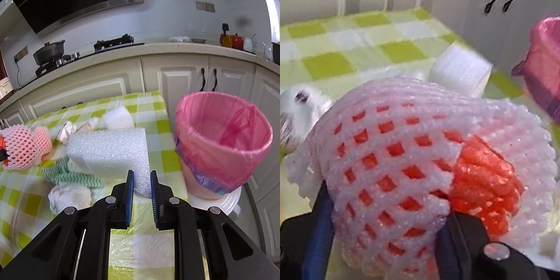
Q: The surface at (385,30) vs the surface at (375,208): is the first one farther from the camera?
A: yes
Q: Estimate how far from the lens the surface at (523,117) is. (in inches) Digits only.
A: 5.1
Q: Which has more distance from the camera: the surface at (460,269) or the surface at (477,142)?
A: surface at (477,142)
Q: Along the viewing direction, how far away is the surface at (309,263)? (in inches) Digits only.
A: 3.0
Q: Let me check the distance from the surface at (460,269) to the surface at (375,208). (in inches) Digits only.
A: 1.5
Q: please estimate depth for the surface at (297,129)
(in inches) Digits only.
A: 10.5
